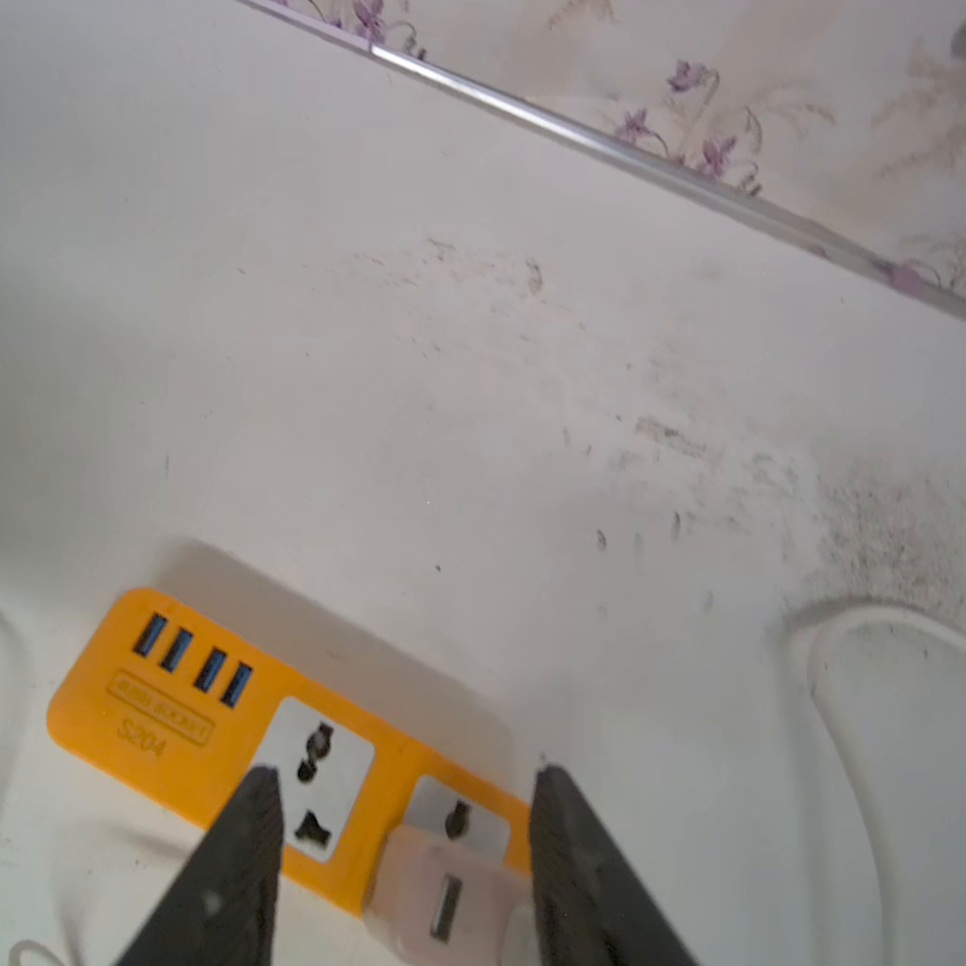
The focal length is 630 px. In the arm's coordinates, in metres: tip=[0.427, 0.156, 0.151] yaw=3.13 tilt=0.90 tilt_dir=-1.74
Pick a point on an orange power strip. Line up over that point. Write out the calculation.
Orange power strip: pixel (164, 713)
Spot straight below the gripper: (325, 777)
Offset right in the picture ≈ -0.051 m
Offset up in the picture ≈ 0.016 m
Picture right, in the arm's axes = (cos(yaw), sin(yaw)) = (cos(3.13), sin(3.13)) = (-1.000, 0.012)
Picture up, in the arm's axes = (-sin(yaw), cos(yaw)) = (-0.012, -1.000)
Move = offset right × picture right + offset up × picture up = -0.051 × (-1.000, 0.012) + 0.016 × (-0.012, -1.000) = (0.051, -0.017) m
Target = tip + move = (0.427, 0.156) + (0.051, -0.017) = (0.478, 0.139) m
Length of the move = √(0.051² + (-0.017)²) = 0.054 m
Lined up to begin with (within 0.02 m)? 0.054 ≥ 0.02, so no
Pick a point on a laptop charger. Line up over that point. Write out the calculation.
Laptop charger: pixel (451, 899)
Spot straight below the gripper: (325, 777)
Offset right in the picture ≈ 0.027 m
Offset up in the picture ≈ -0.023 m
Picture right, in the arm's axes = (cos(yaw), sin(yaw)) = (cos(3.13), sin(3.13)) = (-1.000, 0.012)
Picture up, in the arm's axes = (-sin(yaw), cos(yaw)) = (-0.012, -1.000)
Move = offset right × picture right + offset up × picture up = 0.027 × (-1.000, 0.012) + (-0.023) × (-0.012, -1.000) = (-0.027, 0.023) m
Target = tip + move = (0.427, 0.156) + (-0.027, 0.023) = (0.400, 0.179) m
Length of the move = √((-0.027)² + 0.023²) = 0.035 m
Lined up to begin with (within 0.02 m)? 0.035 ≥ 0.02, so no
